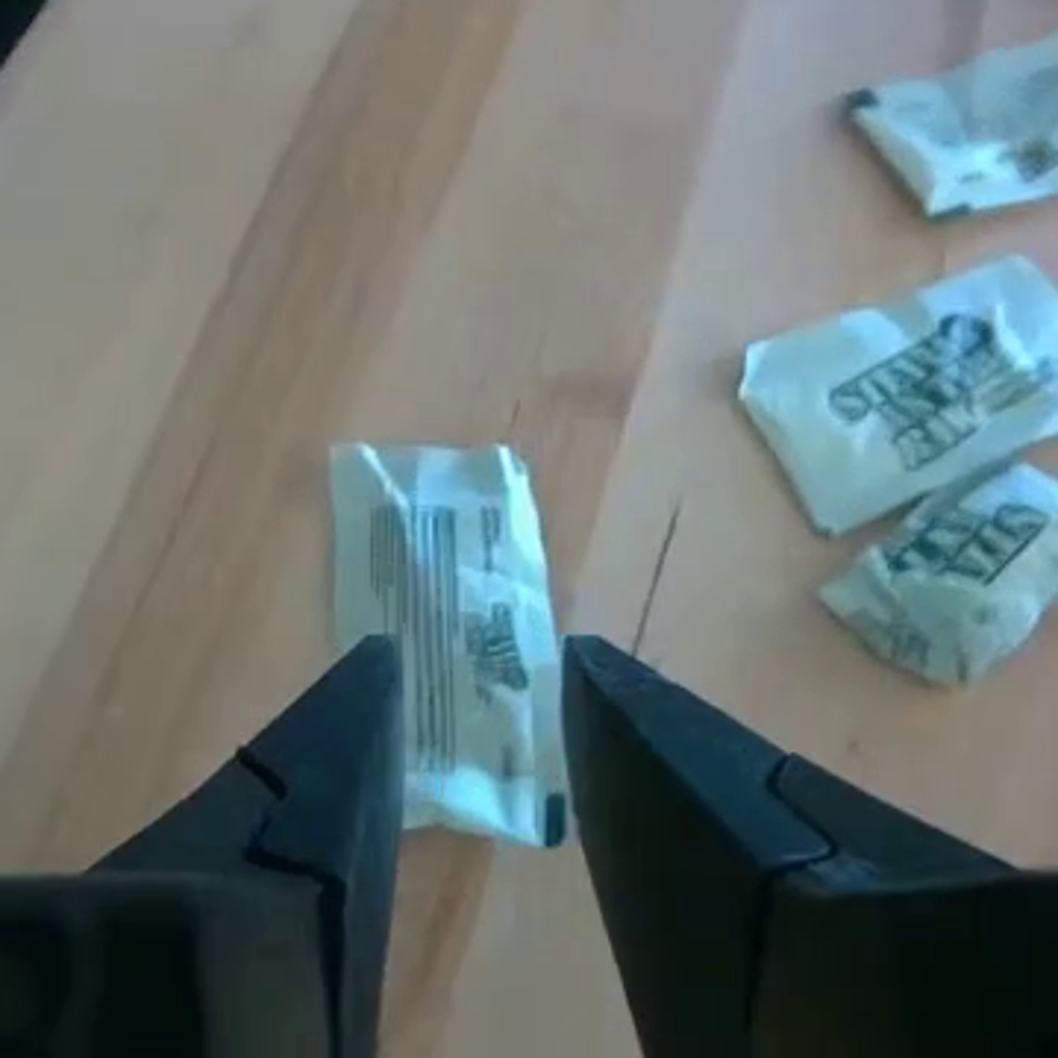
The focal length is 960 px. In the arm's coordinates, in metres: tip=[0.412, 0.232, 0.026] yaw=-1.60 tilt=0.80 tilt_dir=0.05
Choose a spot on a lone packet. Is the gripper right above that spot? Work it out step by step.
Lone packet: pixel (442, 636)
Where the gripper would land: (500, 742)
Gap right in the image ≈ -0.008 m
Gap up in the image ≈ 0.016 m
Image right, in the arm's axes = (cos(yaw), sin(yaw)) = (cos(-1.60), sin(-1.60)) = (-0.029, -1.000)
Image up, in the arm's axes = (-sin(yaw), cos(yaw)) = (1.000, -0.029)
Move = gap right × image right + gap up × image up = -0.008 × (-0.029, -1.000) + 0.016 × (1.000, -0.029) = (0.016, 0.008) m
Target = tip + move = (0.412, 0.232) + (0.016, 0.008) = (0.428, 0.240) m
Length of the move = √(0.016² + 0.008²) = 0.018 m
Lined up (within 0.02 m)? 0.018 < 0.02, so yes
